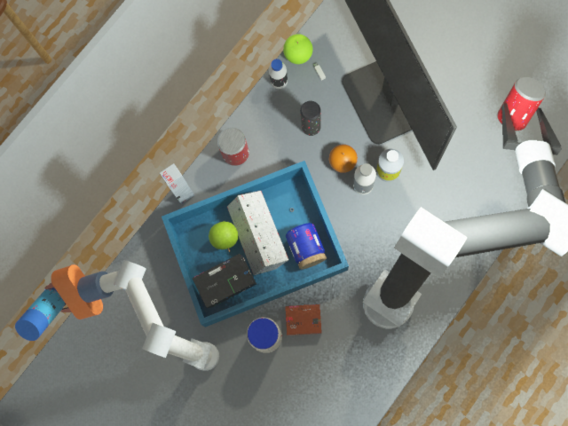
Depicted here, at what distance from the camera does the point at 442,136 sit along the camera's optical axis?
5.858 feet

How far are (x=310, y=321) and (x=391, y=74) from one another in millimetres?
655

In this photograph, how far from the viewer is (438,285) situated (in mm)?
2069

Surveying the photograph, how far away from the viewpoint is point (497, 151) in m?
2.142

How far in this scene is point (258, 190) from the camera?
2.135 metres

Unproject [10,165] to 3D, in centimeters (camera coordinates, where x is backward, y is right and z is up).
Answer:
(-208.5, -71.5, 12.4)

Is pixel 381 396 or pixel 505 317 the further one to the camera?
pixel 505 317

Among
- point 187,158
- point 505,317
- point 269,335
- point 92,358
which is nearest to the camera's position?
point 269,335

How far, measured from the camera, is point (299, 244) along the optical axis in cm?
203.0

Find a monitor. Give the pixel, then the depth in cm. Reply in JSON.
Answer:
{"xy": [397, 83], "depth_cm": 196.6}

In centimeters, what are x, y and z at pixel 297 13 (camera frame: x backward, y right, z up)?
(-292.9, 5.0, 73.1)

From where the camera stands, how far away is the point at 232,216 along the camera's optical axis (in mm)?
2091

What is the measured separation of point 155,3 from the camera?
2206mm

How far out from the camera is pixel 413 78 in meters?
1.811

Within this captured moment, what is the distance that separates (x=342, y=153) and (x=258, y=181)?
9.05 inches

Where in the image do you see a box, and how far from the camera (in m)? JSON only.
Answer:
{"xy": [224, 280], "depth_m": 1.974}

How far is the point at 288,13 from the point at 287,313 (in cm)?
132.9

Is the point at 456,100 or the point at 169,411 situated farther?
the point at 456,100

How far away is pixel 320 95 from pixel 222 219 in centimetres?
43.9
